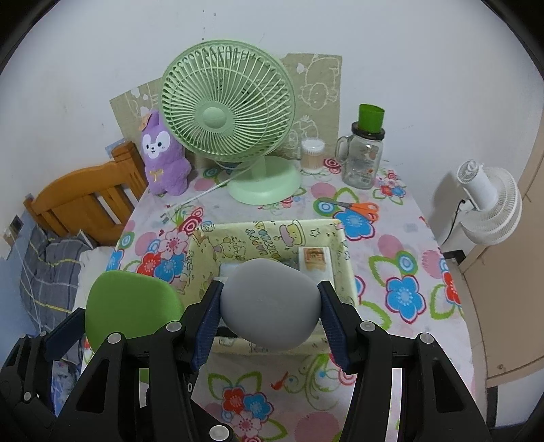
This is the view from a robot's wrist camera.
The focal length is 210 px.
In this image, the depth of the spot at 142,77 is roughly 32.9 centimeters.
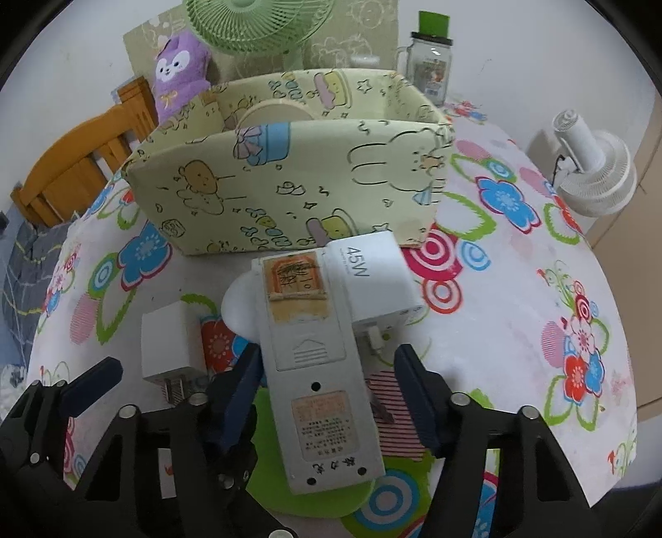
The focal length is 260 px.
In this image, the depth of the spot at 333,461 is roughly 9.0 centimeters.
